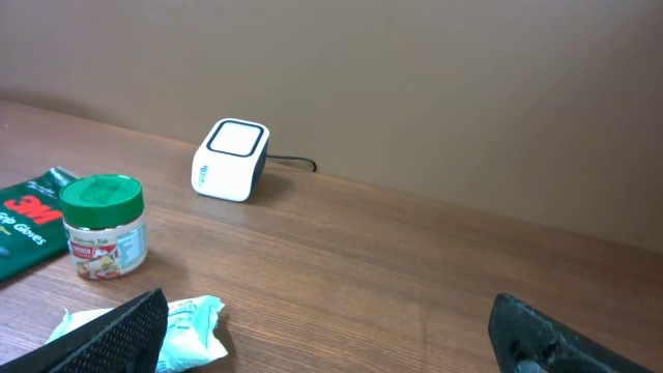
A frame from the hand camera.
> How far is the fingertip position from the teal packet seen at (33, 238)?
38.0 centimetres.
> In which lateral direction, left or right, does the small container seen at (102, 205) sit relative to the gripper?
Left.
> Is the small container beyond where the jaws end up after a 10 centimetres advance along their pointing direction? Reply YES or NO.
YES.
